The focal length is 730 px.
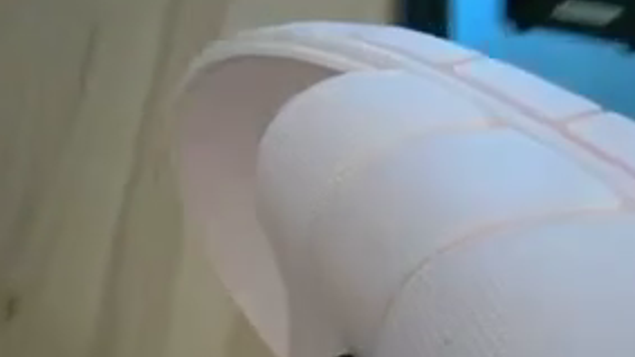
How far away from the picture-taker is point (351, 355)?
107mm

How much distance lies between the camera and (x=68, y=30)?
30.6cm

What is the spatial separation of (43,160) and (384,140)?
0.192 meters

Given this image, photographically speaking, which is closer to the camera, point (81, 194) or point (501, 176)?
point (501, 176)

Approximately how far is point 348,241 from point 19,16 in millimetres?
243

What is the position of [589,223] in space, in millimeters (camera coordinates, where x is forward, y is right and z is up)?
(98, 36, -6)

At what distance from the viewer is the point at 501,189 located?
0.345 feet

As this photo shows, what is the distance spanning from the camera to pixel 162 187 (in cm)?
27.7

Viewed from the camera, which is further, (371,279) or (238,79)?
(238,79)

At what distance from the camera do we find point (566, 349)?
0.080 metres

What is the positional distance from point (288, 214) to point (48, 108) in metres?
0.187

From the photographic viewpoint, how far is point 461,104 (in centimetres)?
12.3

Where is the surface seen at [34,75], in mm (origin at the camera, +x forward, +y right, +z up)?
(293, -113, 41)

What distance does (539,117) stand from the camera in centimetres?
11.9

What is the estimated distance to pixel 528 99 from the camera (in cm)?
12.3

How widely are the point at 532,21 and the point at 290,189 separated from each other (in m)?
0.490

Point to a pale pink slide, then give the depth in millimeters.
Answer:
[559,310], 85 millimeters

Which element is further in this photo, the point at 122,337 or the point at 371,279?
the point at 122,337
